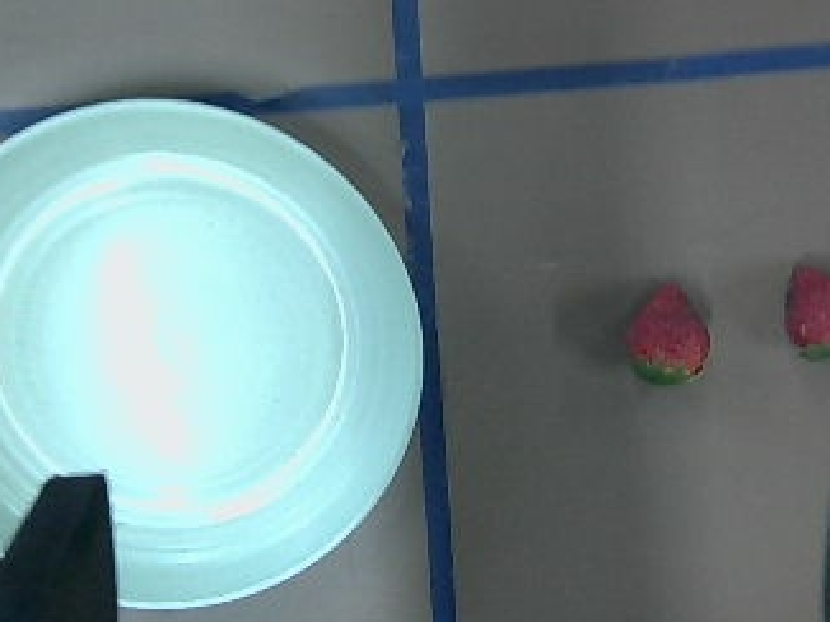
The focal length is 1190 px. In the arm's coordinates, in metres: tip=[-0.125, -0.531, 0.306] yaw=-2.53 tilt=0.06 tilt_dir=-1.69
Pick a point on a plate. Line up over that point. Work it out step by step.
Plate: pixel (154, 299)
Going straight down, the gripper lands at: (397, 195)
Offset right in the image ≈ -0.095 m
Offset up in the image ≈ -0.037 m
Image right, in the arm's axes = (cos(yaw), sin(yaw)) = (cos(-2.53), sin(-2.53)) = (-0.819, -0.574)
Image up, in the arm's axes = (-sin(yaw), cos(yaw)) = (0.574, -0.819)
Move = offset right × image right + offset up × image up = -0.095 × (-0.819, -0.574) + (-0.037) × (0.574, -0.819) = (0.057, 0.085) m
Target = tip + move = (-0.125, -0.531) + (0.057, 0.085) = (-0.068, -0.446) m
Distance to move = √(0.057² + 0.085²) = 0.102 m
Lined up to begin with (within 0.02 m)? 0.102 ≥ 0.02, so no
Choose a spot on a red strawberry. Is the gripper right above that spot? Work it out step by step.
Red strawberry: pixel (670, 342)
Going straight down, the gripper lands at: (397, 195)
Offset right in the image ≈ 0.099 m
Offset up in the image ≈ -0.054 m
Image right, in the arm's axes = (cos(yaw), sin(yaw)) = (cos(-2.53), sin(-2.53)) = (-0.819, -0.574)
Image up, in the arm's axes = (-sin(yaw), cos(yaw)) = (0.574, -0.819)
Move = offset right × image right + offset up × image up = 0.099 × (-0.819, -0.574) + (-0.054) × (0.574, -0.819) = (-0.112, -0.013) m
Target = tip + move = (-0.125, -0.531) + (-0.112, -0.013) = (-0.237, -0.544) m
Distance to move = √((-0.112)² + (-0.013)²) = 0.113 m
Lined up (within 0.02 m)? 0.113 ≥ 0.02, so no
